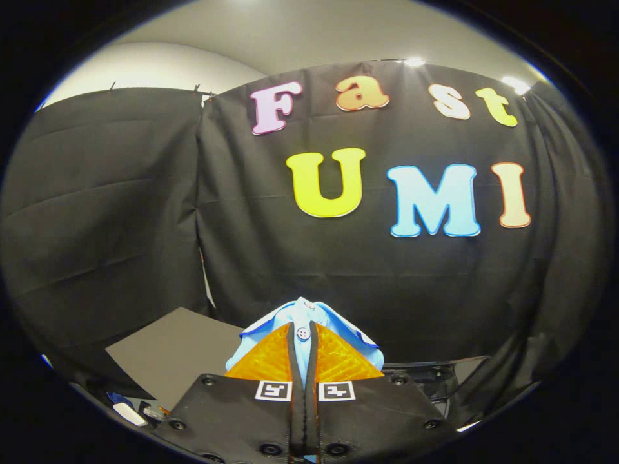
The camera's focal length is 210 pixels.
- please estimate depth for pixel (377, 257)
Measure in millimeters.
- About 795 mm.
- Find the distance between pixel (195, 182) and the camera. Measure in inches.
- Estimated at 36.5 in.
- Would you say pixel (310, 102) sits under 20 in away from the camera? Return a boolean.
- False
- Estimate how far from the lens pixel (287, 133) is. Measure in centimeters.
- Somewhere near 86.0 cm.
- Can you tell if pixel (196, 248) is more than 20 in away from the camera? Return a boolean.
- True
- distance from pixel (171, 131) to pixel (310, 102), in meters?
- Around 0.704 m.
